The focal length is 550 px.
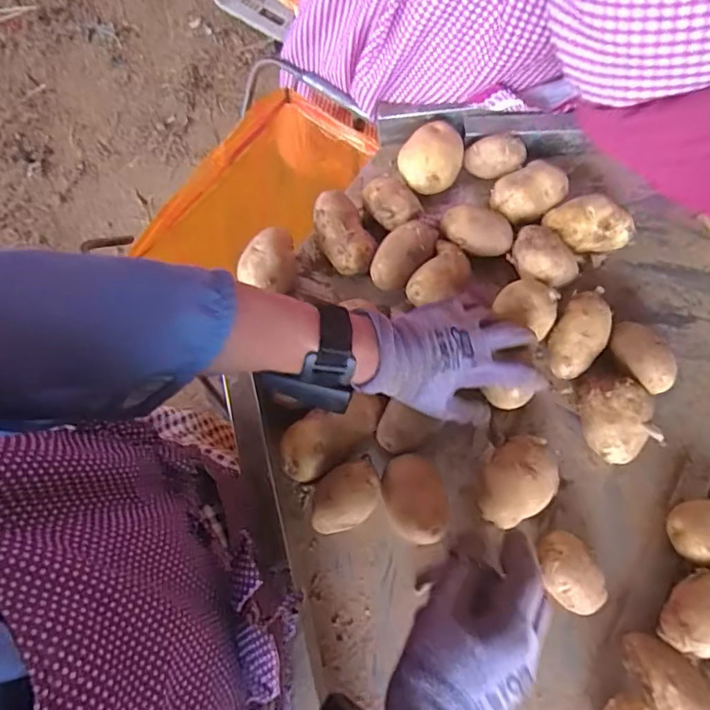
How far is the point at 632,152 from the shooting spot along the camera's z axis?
1.164 ft

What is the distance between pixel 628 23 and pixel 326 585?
0.455 m

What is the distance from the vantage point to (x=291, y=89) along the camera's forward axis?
2.356ft

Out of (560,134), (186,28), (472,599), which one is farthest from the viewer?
(186,28)

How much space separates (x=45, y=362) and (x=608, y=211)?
1.611ft

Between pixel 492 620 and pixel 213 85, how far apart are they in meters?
1.820

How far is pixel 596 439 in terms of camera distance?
0.487 meters

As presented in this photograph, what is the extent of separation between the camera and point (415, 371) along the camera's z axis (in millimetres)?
410

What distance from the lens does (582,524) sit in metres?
0.498

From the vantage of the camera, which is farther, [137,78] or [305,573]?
[137,78]

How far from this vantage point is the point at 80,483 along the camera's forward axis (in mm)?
238

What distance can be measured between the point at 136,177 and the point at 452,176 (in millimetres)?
1280

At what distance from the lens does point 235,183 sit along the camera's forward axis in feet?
3.173

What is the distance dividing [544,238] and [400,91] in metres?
0.215

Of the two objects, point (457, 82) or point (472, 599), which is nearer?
point (472, 599)

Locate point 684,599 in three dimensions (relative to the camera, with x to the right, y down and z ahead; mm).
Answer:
(249, 181, 442)

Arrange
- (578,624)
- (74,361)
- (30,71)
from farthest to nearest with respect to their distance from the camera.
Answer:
(30,71)
(578,624)
(74,361)

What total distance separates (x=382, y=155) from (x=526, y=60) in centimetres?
22.1

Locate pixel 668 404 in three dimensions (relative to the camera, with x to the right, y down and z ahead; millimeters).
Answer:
(291, 42, 520)

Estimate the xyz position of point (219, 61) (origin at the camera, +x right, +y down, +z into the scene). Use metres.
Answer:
(-0.472, -1.024, 1.796)

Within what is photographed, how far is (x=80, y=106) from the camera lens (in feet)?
5.613

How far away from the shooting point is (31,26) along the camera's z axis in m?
1.694

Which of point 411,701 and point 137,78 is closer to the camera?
point 411,701
